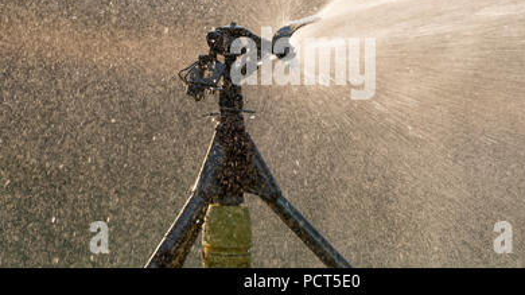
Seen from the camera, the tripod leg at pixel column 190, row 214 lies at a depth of 127 cm.
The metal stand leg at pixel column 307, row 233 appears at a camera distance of 129 cm.
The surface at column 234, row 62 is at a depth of 131 cm.
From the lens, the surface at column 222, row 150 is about 129 cm away.
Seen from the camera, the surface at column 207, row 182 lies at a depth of 128 cm.
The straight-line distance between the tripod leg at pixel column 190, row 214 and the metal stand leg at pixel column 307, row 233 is 14 cm.
